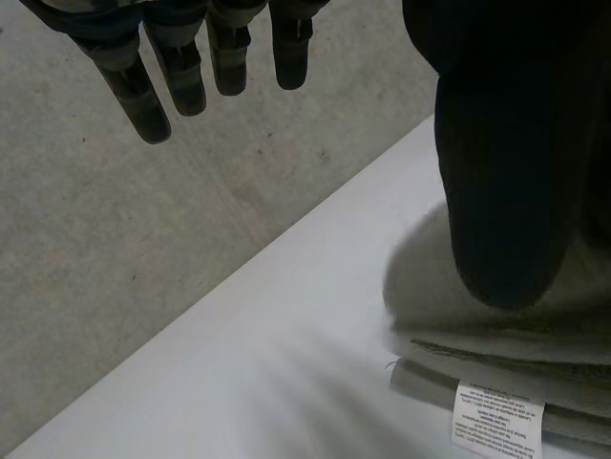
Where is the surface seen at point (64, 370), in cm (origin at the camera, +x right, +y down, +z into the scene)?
(-37.5, 21.3, 57.5)

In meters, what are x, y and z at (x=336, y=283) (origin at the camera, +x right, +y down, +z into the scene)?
(0.035, 0.060, 0.441)

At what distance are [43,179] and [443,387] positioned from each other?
59.7cm

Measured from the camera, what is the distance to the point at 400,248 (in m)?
0.425

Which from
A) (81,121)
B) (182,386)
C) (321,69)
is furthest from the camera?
(321,69)

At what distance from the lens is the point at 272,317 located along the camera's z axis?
0.454 meters

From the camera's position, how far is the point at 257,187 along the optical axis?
2.314 ft

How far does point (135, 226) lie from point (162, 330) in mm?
182

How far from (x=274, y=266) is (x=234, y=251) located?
122 millimetres

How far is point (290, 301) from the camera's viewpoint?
1.529 feet

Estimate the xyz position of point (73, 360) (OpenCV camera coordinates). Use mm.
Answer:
(-363, 199, 580)

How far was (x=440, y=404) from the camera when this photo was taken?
0.232 metres

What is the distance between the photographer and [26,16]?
532 millimetres

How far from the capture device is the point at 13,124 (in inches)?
20.90

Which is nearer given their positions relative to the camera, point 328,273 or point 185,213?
point 328,273

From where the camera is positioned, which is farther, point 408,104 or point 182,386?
point 408,104

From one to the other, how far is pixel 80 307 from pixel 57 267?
0.071 m

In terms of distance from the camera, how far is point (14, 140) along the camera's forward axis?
1.747ft

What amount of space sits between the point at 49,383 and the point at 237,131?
1.662 ft

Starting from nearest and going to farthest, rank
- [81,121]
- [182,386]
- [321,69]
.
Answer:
[182,386], [81,121], [321,69]

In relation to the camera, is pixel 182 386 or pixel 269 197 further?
pixel 269 197

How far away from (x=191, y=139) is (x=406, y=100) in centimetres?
49.8

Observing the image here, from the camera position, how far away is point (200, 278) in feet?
2.178
